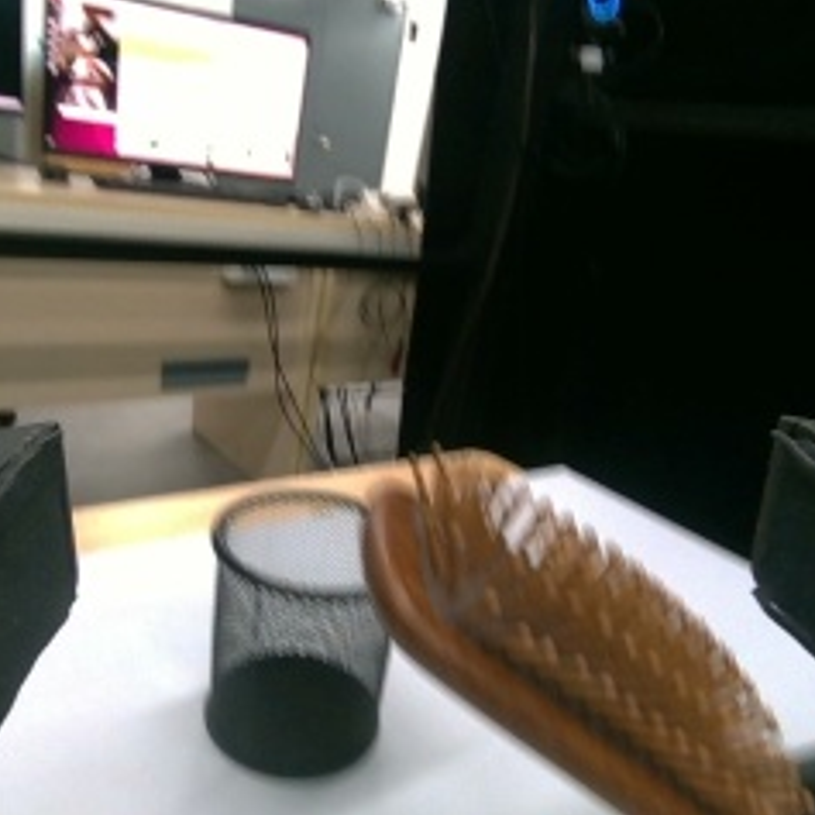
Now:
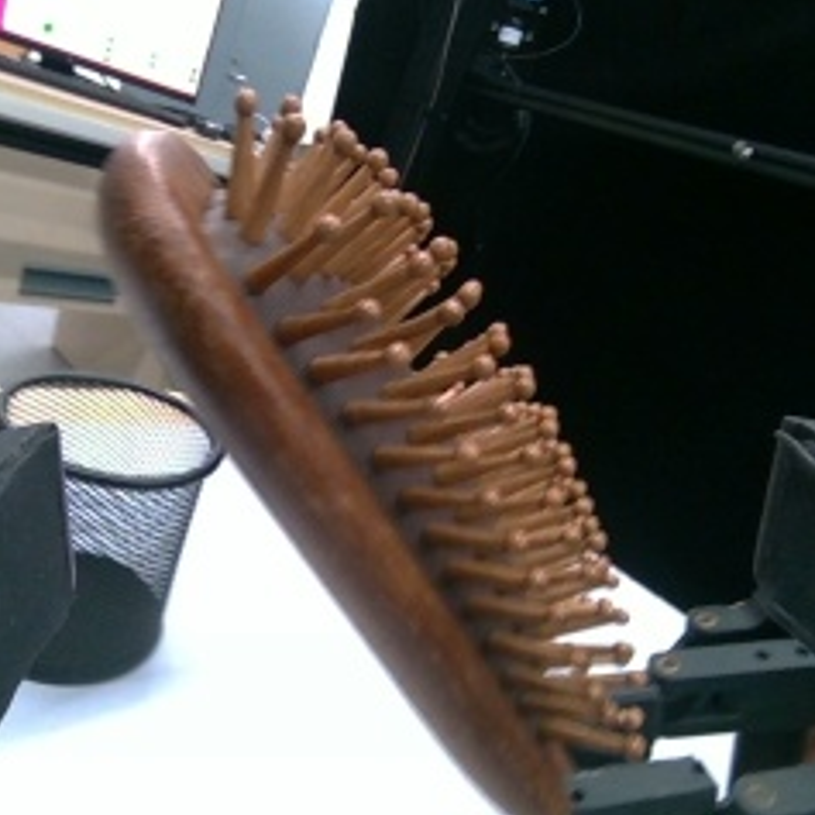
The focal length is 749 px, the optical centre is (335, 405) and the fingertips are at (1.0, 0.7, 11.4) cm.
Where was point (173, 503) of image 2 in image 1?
[375, 608]
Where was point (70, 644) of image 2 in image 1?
[291, 738]
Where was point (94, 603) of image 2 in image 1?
[313, 701]
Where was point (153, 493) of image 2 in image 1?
[354, 602]
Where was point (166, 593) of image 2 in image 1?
[379, 691]
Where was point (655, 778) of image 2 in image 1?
out of view
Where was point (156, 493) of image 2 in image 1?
[357, 602]
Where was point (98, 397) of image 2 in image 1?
[291, 512]
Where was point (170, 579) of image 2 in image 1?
[381, 679]
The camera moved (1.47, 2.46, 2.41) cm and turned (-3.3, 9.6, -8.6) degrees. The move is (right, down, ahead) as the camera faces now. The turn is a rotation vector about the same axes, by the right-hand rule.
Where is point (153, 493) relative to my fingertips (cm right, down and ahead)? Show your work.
Same point in image 1: (354, 602)
Lens distortion: small
Without the rotation = (354, 602) rotated by (3.3, -9.6, 8.6) degrees = (202, 550)
Shift in y = 550 - 493 = 57 px
Pixels from centre = 550 - 405 = 145 px
Depth = (focal length * move down - pixels from centre * move ahead) / shift = (749 * 2.46 - 145 * 2.41) / 57 = (1842.54 - 349.45) / 57 = 1493.09 / 57 = 26.2 cm
Right of the camera = (x - centre x) * depth / focal length = (153 - 335) * 26.2 / 749 = -6.4 cm
Down from the camera = (y - centre y) * depth / focal length = (493 - 405) * 26.2 / 749 = 3.1 cm
Offset = (right, down, depth) - fingertips = (-6.4, 3.1, 26.2) - (1.0, 0.7, 11.4) = (-7.4, 2.4, 14.8) cm
If I closed now, would that point be between the fingertips? no
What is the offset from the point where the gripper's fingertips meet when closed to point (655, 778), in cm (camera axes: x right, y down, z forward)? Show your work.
Same point in image 1: out of view, so can't triangulate
Depth by eye: about 15.6 cm
Right of the camera = (x - centre x) * depth / focal length = (655 - 335) * 15.6 / 749 = 6.7 cm
Down from the camera = (y - centre y) * depth / focal length = (778 - 405) * 15.6 / 749 = 7.8 cm
Offset = (right, down, depth) - fingertips = (6.7, 7.8, 15.6) - (1.0, 0.7, 11.4) = (5.7, 7.1, 4.2) cm
If I closed now, would that point be between the fingertips? no
